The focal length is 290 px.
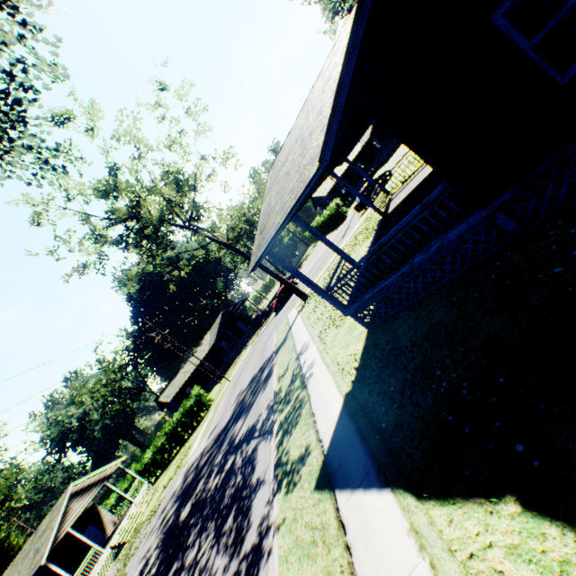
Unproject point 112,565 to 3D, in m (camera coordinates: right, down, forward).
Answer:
(-13.83, 21.83, 22.64)

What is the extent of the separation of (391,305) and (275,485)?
628cm

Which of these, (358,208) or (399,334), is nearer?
(399,334)

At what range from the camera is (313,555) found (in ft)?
17.6

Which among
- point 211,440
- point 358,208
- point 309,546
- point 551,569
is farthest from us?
point 358,208

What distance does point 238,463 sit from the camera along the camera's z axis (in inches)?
502

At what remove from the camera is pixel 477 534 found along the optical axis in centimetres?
349

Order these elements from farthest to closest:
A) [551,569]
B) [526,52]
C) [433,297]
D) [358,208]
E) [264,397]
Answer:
[358,208] → [264,397] → [433,297] → [526,52] → [551,569]

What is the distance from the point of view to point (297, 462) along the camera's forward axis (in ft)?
26.6

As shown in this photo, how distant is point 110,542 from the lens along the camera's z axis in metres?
24.8

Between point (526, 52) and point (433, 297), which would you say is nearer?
point (526, 52)

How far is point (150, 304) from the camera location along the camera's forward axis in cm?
5909

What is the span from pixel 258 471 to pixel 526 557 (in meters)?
8.93

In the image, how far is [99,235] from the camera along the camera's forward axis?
19328 mm

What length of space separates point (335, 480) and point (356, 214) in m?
30.9

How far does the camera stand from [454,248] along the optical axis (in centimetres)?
854

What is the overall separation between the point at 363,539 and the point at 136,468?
129 ft

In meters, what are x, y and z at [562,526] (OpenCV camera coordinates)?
(2.78, 2.42, 2.92)

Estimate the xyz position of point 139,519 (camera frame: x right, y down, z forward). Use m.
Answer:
(-13.14, 20.57, 25.56)

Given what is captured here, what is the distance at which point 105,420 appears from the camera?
259 ft

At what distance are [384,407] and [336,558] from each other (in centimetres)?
286

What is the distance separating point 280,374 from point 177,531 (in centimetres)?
865

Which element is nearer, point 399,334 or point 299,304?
point 399,334
